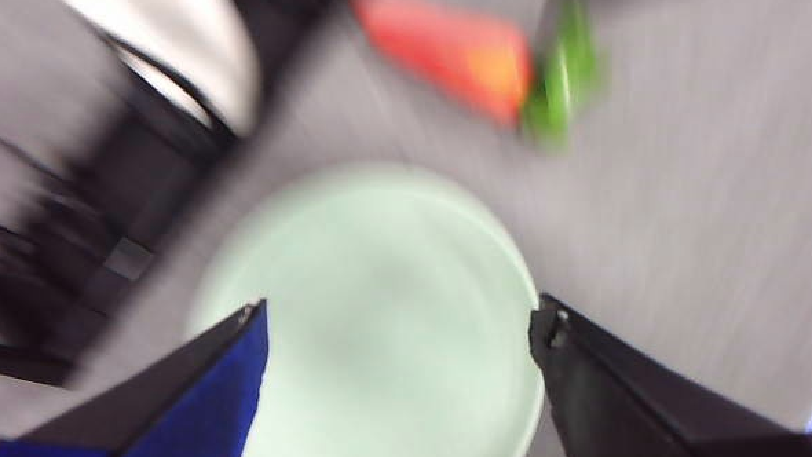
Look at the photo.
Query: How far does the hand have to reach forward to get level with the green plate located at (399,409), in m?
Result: The green plate located at (399,409) is 0.163 metres ahead.
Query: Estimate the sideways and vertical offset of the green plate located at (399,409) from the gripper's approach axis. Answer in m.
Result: To center the green plate located at (399,409) on the tool axis, the gripper moves 0.001 metres left and 0.160 metres down.
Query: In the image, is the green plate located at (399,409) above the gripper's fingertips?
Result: No.
